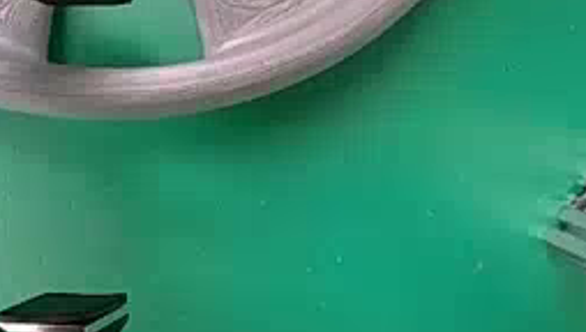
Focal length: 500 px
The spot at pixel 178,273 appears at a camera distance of 213 millimetres.
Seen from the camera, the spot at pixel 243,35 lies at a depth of 188 millimetres.
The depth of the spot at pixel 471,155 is 224 millimetres.
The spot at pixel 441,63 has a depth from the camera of 216 millimetres.
